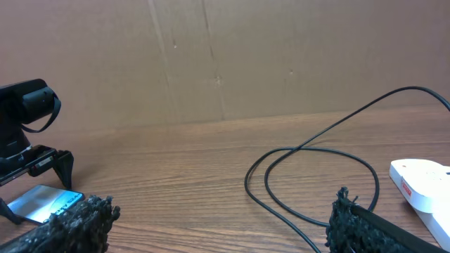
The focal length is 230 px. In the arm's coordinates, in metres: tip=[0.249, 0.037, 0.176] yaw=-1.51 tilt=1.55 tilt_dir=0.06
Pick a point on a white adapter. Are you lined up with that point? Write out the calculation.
White adapter: at (419, 176)
Spot straight below the gripper: below the image
Error right in the image: about 0.218 m
Error up in the image: about 0.154 m
Image right, in the arm's axes = (cos(yaw), sin(yaw)) = (cos(-1.51), sin(-1.51)) = (0.061, -0.998)
Image up, in the arm's axes = (-sin(yaw), cos(yaw)) = (0.998, 0.061)
Move = error right * image right + error up * image up = 0.218 * (0.061, -0.998) + 0.154 * (0.998, 0.061) = (0.167, -0.208) m
Goal = tip + move = (0.249, 0.037) + (0.167, -0.208) = (0.416, -0.171) m
Distance to move = sqrt(0.167^2 + (-0.208)^2) = 0.267 m
Lined up (within 0.02 m)? 0.267 >= 0.02, so no
